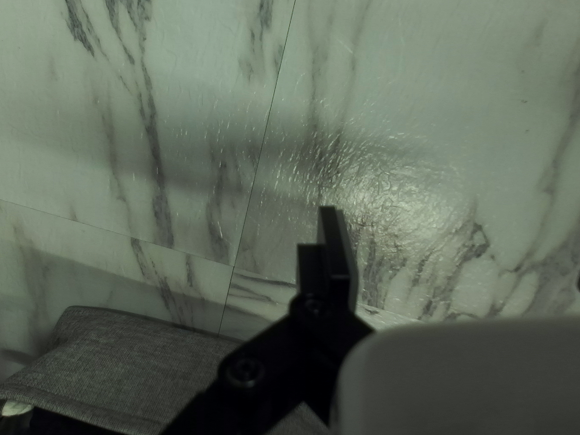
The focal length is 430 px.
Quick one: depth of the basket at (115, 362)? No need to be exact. around 363 mm
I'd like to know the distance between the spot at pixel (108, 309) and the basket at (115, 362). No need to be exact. around 70 mm
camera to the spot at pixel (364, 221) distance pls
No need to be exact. around 342 mm
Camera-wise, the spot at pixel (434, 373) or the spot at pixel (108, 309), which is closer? the spot at pixel (434, 373)
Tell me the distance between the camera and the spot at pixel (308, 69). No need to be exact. around 297 mm
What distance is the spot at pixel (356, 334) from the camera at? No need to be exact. around 91 mm
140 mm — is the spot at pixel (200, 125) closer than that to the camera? no
